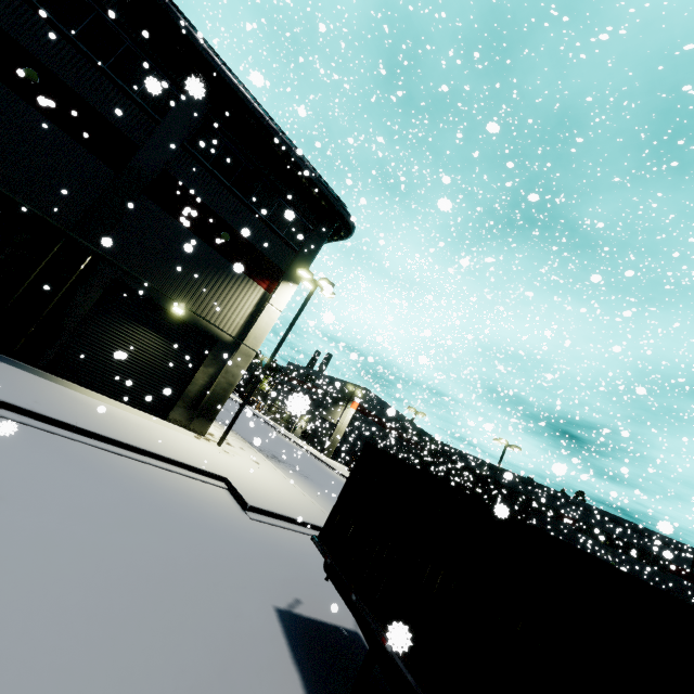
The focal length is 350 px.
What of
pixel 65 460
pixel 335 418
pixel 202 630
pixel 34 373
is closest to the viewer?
pixel 202 630

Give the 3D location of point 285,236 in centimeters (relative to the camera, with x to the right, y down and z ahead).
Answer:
(-331, -594, 1873)

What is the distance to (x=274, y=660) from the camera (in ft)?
17.7

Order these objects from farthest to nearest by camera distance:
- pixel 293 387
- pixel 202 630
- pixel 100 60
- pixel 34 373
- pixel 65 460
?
pixel 293 387
pixel 100 60
pixel 34 373
pixel 65 460
pixel 202 630

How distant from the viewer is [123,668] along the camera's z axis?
3977 mm

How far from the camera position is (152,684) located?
156 inches

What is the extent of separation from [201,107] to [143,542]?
1672 centimetres

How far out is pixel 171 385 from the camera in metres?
16.4

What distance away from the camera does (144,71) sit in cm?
1402

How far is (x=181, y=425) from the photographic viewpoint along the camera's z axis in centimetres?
1659

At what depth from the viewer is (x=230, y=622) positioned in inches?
223

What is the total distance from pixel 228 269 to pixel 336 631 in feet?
48.8

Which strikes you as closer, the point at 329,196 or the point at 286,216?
the point at 286,216

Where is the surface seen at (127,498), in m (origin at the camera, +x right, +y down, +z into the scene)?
(-4.95, 3.41, 7.82)

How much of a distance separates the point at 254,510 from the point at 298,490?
6094 mm

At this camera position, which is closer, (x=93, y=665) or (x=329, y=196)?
(x=93, y=665)

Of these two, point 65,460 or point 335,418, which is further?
point 335,418

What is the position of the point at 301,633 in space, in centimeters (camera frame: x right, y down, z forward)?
(-83, 531, 643)

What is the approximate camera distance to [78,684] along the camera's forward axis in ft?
11.6

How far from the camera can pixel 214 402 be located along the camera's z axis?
17.2 metres

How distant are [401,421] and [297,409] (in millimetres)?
55316

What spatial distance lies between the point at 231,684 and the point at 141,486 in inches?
224

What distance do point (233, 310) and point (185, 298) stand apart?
2276mm
